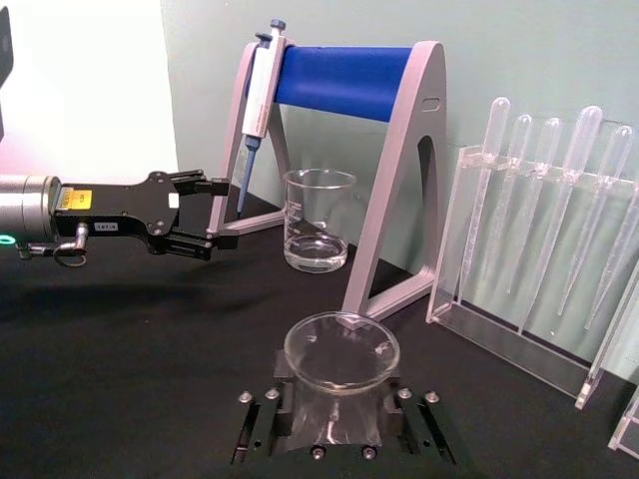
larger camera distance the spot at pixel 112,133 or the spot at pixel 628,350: the spot at pixel 112,133
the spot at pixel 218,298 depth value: 443 mm
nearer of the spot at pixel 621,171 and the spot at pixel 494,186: the spot at pixel 621,171
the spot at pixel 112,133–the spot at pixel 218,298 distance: 708 mm
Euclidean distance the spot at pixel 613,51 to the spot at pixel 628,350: 258 mm
